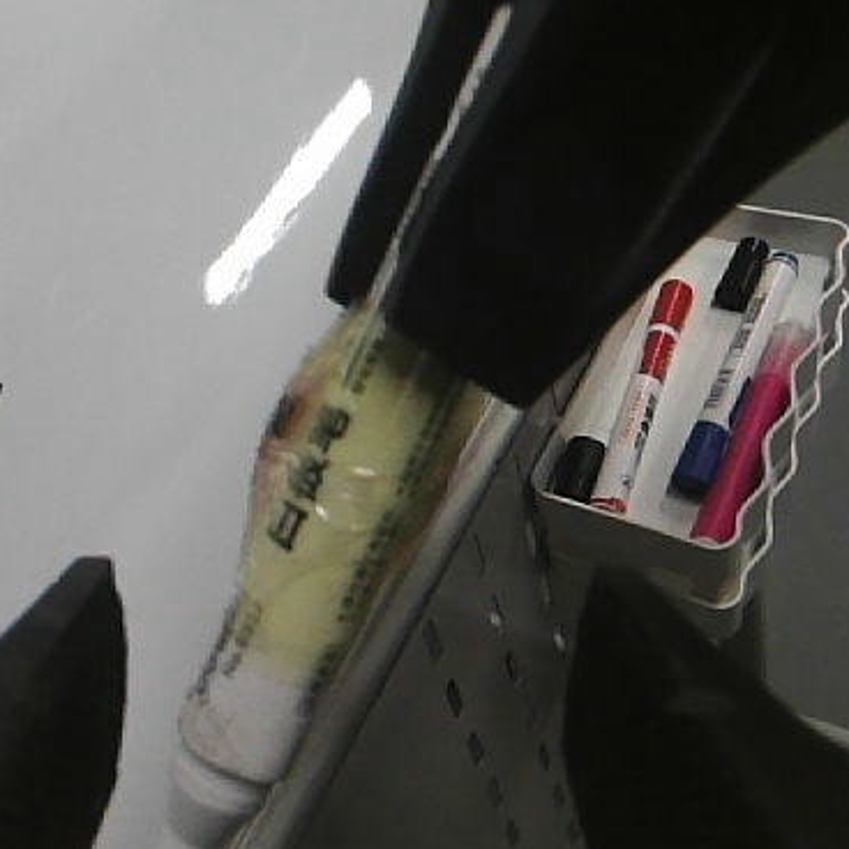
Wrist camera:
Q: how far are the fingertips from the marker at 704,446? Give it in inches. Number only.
15.9
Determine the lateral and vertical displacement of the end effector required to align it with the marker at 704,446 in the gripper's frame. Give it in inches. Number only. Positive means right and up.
(6.2, -5.9)
